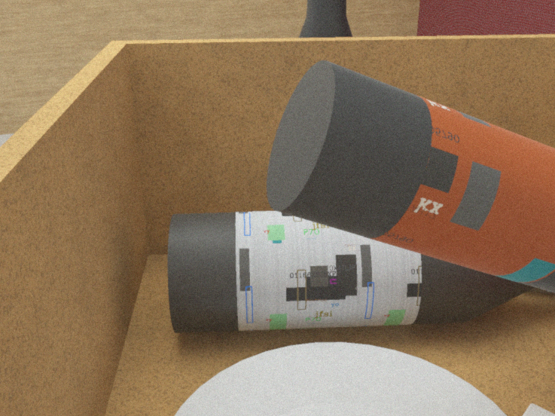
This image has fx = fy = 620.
Need the farther of point 137,215 and point 114,403 from the camera.
a. point 137,215
b. point 114,403
=> a
What distance separates point 134,350 from the camera?
a. 182.1 centimetres
b. 39.0 centimetres
c. 84.2 centimetres
d. 393.7 centimetres
=> b
Estimate the true distance between point 247,152 and point 114,403.
a. 90.3 centimetres
b. 43.0 centimetres
c. 20.5 centimetres
d. 9.8 centimetres
=> c
please estimate depth for point 399,226
a. 23.2 centimetres
b. 45.7 centimetres
=> a
I'm trying to figure out if point 375,284 or point 247,152 is closer to the camera. Which?
a. point 247,152
b. point 375,284
=> b
